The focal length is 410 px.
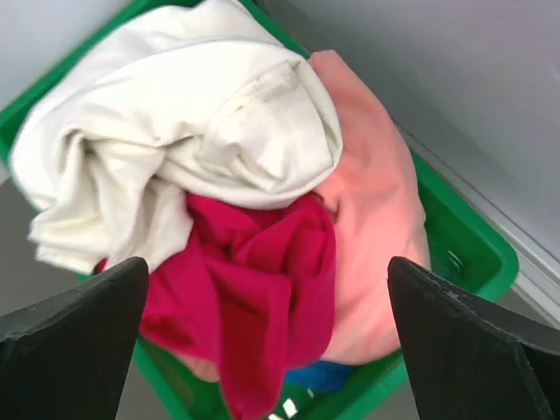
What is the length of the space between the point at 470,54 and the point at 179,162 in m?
0.185

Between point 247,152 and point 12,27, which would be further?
point 12,27

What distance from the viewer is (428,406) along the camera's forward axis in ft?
0.364

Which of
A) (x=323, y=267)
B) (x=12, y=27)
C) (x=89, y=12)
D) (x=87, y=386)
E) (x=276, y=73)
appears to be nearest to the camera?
(x=87, y=386)

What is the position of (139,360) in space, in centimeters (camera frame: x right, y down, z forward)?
(-9.7, 10.4, 27.7)

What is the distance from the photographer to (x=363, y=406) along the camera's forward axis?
255 millimetres

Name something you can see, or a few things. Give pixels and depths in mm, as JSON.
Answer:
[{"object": "green tray", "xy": [469, 249], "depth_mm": 282}, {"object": "cream-white t-shirt", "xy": [174, 135], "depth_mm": 238}]

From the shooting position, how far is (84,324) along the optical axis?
9.9 centimetres

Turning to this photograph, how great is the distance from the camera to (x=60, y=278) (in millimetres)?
362

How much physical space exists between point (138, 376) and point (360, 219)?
229mm

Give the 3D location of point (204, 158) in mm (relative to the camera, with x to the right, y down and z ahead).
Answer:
(-44, -30, 236)

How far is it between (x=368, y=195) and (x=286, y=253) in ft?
0.211

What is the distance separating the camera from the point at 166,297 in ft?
0.867

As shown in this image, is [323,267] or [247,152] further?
[323,267]

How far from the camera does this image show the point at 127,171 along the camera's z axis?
243mm

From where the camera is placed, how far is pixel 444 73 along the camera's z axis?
26.6cm

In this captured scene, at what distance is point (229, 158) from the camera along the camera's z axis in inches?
9.00

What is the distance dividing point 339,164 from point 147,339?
0.592ft
